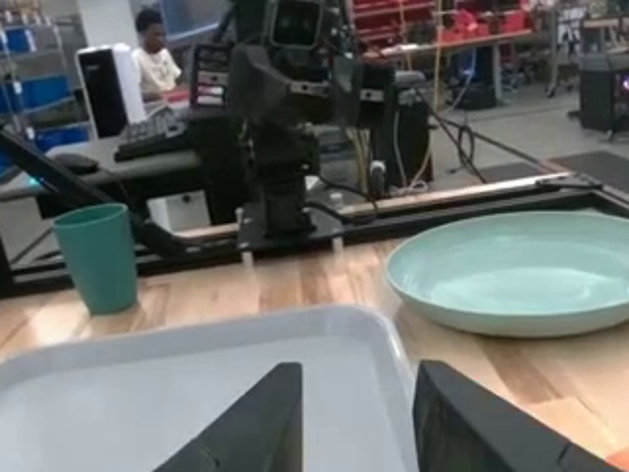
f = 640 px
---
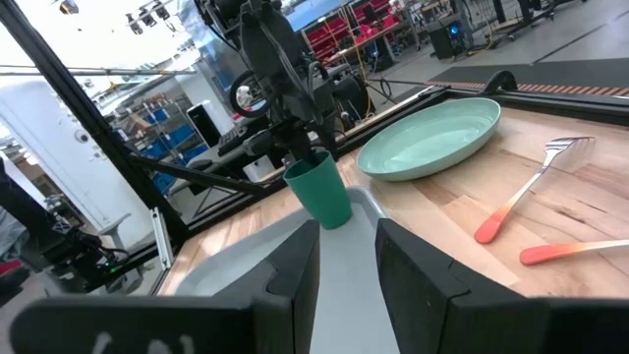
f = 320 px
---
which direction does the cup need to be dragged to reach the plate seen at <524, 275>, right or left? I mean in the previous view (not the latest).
right
